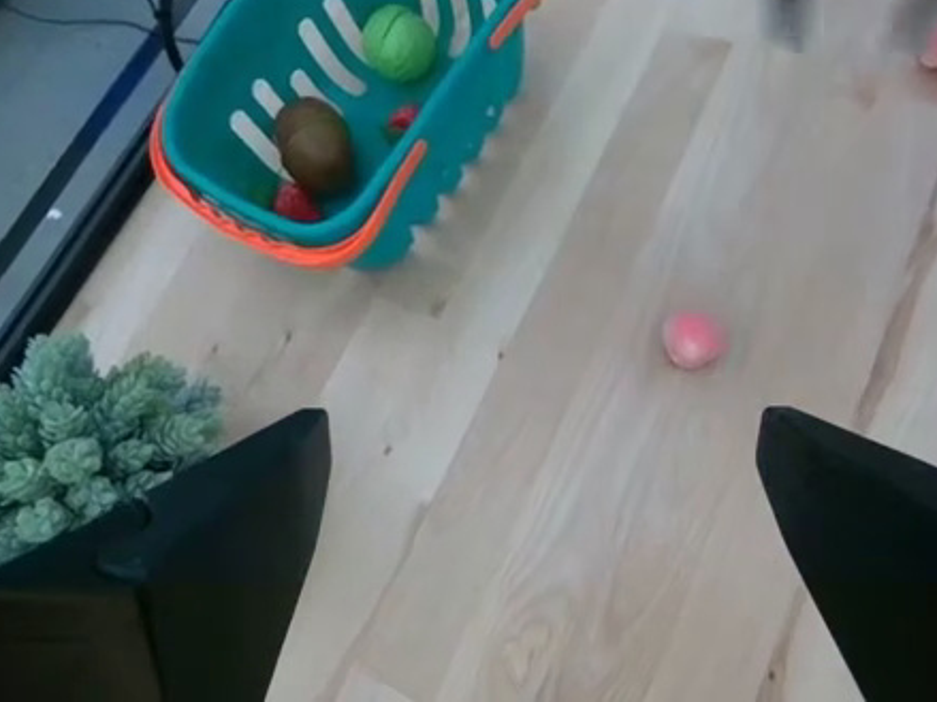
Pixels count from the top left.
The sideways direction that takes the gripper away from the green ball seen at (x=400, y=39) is right.
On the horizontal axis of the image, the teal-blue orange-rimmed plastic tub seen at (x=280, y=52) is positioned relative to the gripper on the left.
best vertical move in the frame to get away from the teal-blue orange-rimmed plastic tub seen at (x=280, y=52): down
